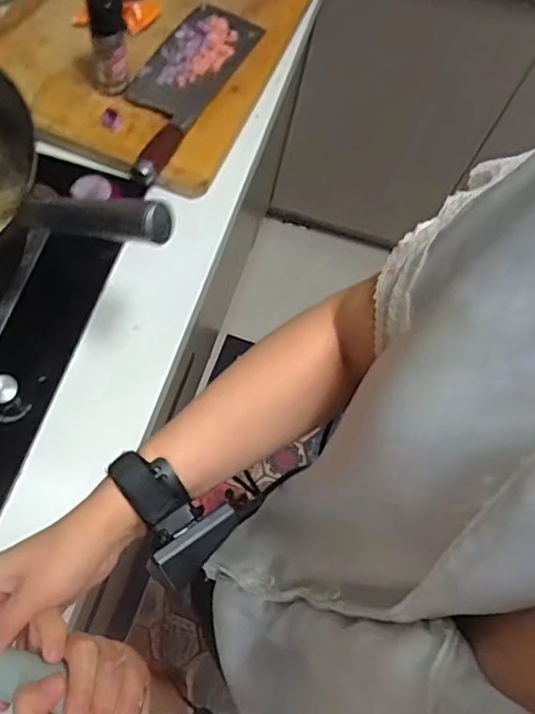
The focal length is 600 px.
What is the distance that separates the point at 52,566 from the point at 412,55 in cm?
123.2

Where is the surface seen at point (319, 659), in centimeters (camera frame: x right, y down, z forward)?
(2.7, 16.0, 30.2)

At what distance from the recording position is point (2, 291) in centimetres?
71.4

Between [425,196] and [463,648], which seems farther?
[425,196]

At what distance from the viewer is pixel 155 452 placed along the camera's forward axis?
1.270 ft

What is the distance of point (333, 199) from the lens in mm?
1646

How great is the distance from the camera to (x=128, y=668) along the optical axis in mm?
323

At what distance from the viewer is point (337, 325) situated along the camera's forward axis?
42.0cm

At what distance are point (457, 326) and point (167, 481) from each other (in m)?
0.198

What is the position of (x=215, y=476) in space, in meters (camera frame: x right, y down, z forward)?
(-0.037, 0.083, 0.395)

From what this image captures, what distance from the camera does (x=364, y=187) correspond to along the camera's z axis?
1.621 metres

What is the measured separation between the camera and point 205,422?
0.399 metres

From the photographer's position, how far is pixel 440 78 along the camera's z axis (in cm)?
136.3

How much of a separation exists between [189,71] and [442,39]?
0.617 m

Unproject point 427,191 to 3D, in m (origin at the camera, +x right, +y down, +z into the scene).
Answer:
(0.353, -0.360, 1.630)

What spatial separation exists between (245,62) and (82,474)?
577 millimetres

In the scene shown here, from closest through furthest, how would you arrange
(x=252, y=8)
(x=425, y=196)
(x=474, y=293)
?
(x=474, y=293)
(x=252, y=8)
(x=425, y=196)

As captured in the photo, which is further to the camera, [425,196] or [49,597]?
[425,196]

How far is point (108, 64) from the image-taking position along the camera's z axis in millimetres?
811

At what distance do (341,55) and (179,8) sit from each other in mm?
476

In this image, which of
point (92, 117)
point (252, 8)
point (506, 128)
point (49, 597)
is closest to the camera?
point (49, 597)

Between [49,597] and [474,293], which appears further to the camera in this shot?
[49,597]

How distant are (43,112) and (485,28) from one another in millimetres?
818
